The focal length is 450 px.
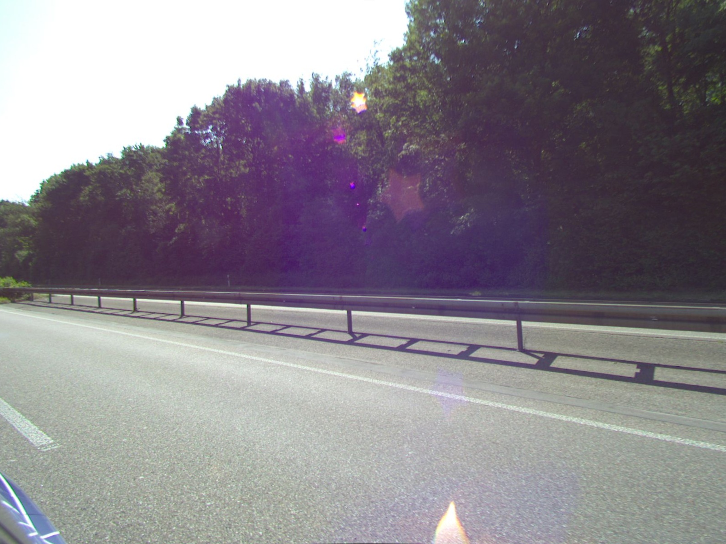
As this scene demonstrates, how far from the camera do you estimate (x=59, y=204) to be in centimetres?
7039

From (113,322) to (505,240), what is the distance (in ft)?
61.1

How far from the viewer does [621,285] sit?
19869 millimetres

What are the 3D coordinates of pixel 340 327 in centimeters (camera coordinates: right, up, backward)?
(-53, -130, -1094)

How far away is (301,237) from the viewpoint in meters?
36.1

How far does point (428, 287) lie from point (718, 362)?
20.5 meters

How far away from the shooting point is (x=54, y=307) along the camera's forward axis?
2395 centimetres

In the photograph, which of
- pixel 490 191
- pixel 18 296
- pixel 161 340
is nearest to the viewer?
pixel 161 340

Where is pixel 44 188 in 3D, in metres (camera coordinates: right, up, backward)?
(-50.86, 12.97, -73.31)

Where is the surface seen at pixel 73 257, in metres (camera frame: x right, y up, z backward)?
(-46.23, 2.24, -73.39)

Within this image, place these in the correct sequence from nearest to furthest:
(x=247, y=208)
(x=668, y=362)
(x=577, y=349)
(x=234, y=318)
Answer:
(x=668, y=362) < (x=577, y=349) < (x=234, y=318) < (x=247, y=208)

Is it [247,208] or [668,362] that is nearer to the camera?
[668,362]

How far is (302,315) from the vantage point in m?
13.4

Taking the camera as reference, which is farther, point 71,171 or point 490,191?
point 71,171

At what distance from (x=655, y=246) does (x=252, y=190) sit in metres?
38.6

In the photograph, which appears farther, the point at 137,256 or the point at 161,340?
the point at 137,256

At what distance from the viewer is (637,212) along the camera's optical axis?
19.9 metres

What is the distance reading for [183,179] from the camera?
44.7 m

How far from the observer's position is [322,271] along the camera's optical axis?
111ft

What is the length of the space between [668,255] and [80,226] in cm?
7795

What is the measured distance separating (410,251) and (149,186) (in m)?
38.4

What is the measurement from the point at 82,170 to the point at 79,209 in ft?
22.3

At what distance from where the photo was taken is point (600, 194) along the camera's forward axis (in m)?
21.9
